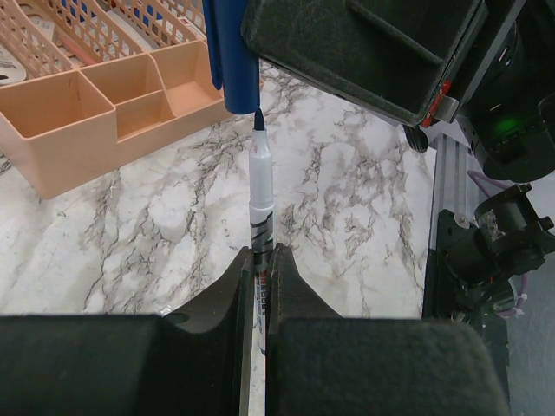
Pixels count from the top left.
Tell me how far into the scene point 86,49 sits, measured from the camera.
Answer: 0.455 m.
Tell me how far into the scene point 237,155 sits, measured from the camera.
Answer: 0.464 m.
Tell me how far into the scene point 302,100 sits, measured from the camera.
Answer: 0.585 m.
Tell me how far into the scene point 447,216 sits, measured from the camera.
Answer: 0.539 m.
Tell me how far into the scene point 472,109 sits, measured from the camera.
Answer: 0.223 m.
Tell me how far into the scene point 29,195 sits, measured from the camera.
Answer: 0.337 m.
